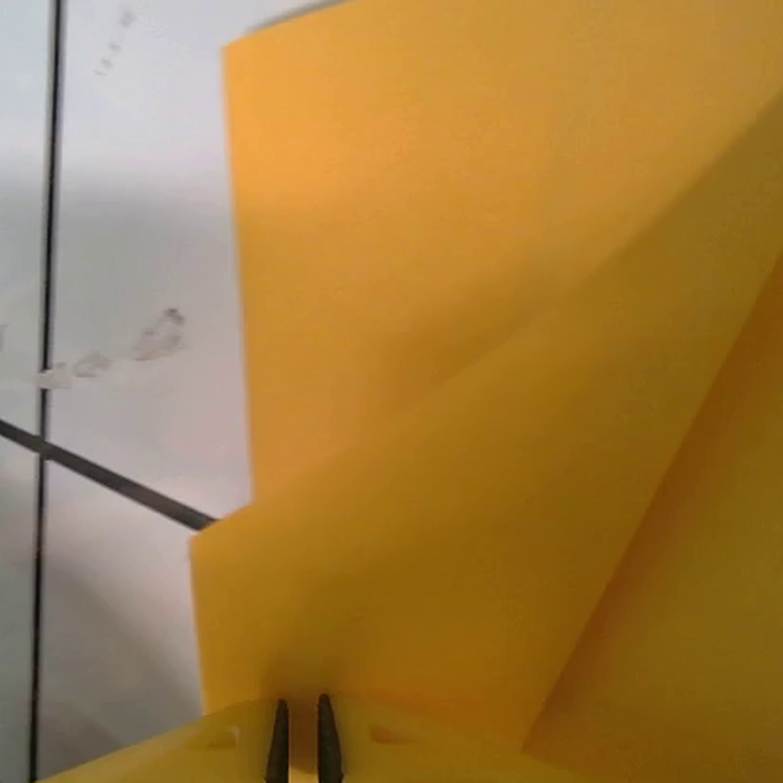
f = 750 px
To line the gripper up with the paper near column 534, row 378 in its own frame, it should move 2.6 centimeters to the right and 4.3 centimeters up.
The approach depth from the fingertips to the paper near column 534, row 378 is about 1.3 centimeters.
